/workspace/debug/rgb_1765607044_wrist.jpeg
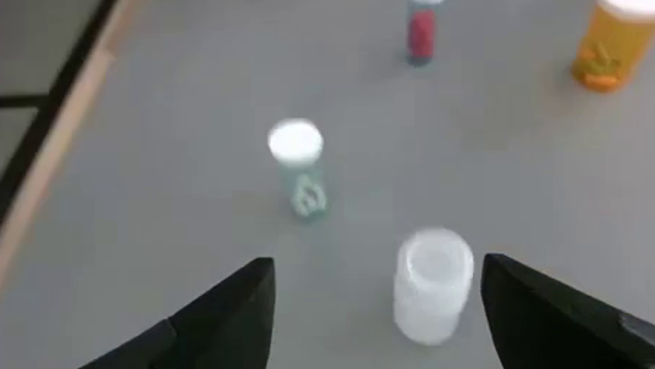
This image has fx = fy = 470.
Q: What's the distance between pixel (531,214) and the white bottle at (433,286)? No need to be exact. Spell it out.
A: eleven centimetres
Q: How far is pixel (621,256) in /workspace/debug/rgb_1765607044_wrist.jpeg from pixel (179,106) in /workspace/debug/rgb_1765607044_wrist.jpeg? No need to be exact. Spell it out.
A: thirty centimetres
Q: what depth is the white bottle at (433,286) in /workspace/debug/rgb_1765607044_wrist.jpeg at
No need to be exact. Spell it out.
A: eighteen centimetres
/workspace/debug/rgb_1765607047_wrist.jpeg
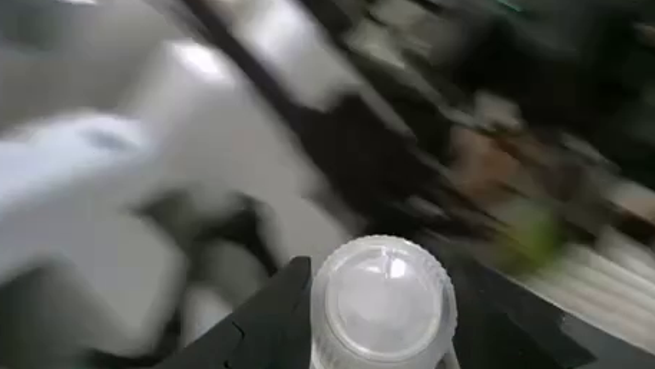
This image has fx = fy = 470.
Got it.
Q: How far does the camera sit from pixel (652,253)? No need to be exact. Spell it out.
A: fifty-three centimetres
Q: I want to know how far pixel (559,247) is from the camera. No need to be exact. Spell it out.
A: forty-five centimetres
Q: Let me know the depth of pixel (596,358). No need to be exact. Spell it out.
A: six centimetres
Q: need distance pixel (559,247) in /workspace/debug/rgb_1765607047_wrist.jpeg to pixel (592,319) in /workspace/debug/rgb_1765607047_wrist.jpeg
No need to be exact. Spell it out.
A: eight centimetres
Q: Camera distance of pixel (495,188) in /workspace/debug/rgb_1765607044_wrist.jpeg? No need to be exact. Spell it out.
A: twenty-seven centimetres
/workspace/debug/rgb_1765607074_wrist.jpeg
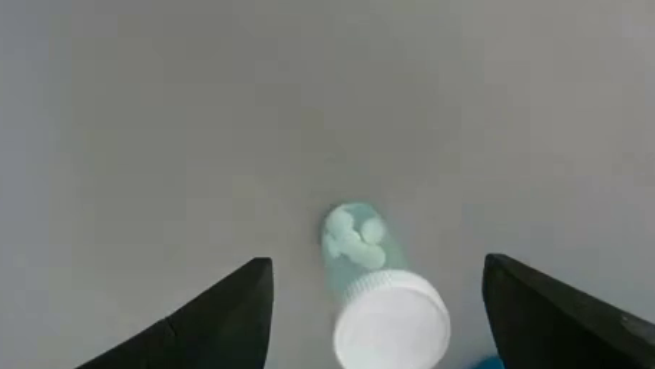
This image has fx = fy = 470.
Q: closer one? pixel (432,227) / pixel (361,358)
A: pixel (361,358)
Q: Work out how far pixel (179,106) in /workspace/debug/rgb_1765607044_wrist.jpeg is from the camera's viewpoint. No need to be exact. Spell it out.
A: thirty-four centimetres
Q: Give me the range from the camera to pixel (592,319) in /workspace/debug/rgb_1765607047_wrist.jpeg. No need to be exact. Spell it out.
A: forty-four centimetres
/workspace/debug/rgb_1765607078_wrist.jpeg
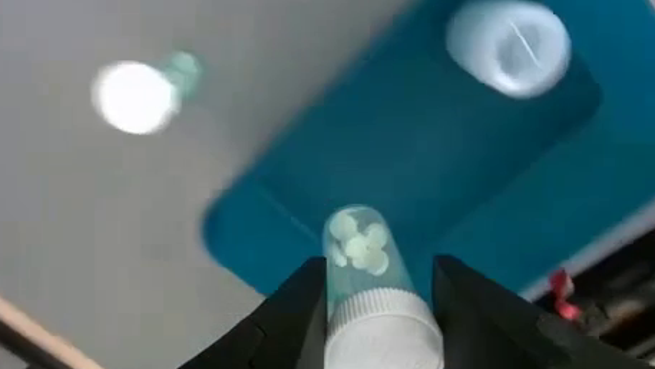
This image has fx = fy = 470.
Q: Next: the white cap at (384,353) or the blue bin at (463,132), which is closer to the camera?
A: the white cap
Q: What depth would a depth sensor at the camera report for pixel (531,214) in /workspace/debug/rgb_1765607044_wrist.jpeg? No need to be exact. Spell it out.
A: twenty-six centimetres
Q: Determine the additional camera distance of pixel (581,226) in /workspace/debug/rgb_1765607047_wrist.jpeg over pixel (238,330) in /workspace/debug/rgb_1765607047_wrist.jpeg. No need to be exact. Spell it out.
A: thirty-seven centimetres
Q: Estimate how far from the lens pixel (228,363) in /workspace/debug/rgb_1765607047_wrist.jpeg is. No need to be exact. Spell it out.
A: six centimetres
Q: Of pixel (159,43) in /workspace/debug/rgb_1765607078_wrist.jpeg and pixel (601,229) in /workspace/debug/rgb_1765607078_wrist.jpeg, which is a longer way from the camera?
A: pixel (159,43) in /workspace/debug/rgb_1765607078_wrist.jpeg
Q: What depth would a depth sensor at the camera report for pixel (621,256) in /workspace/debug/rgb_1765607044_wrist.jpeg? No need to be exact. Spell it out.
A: twenty-four centimetres
